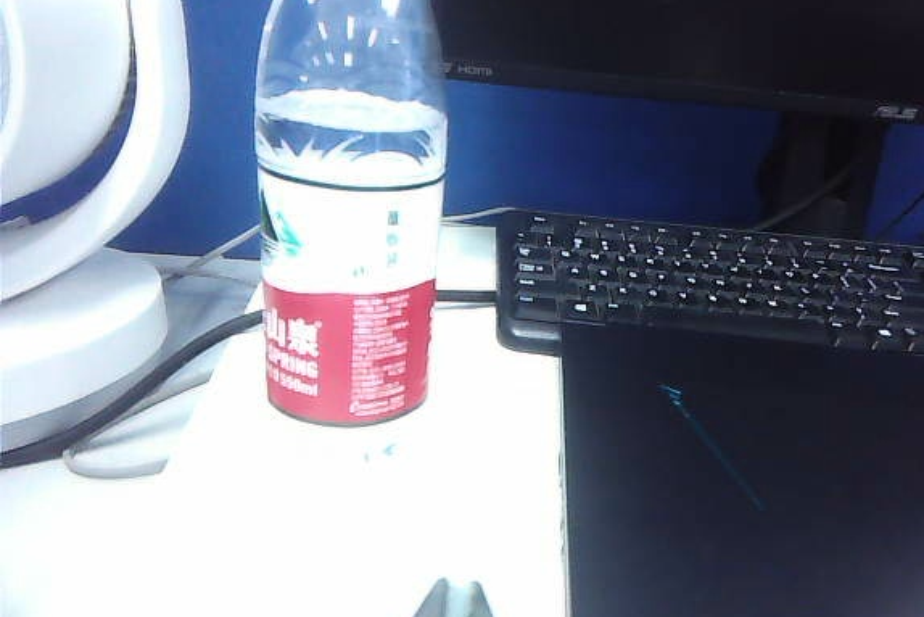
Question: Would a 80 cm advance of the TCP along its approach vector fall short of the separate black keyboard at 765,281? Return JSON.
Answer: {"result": false}

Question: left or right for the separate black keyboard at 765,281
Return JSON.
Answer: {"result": "right"}

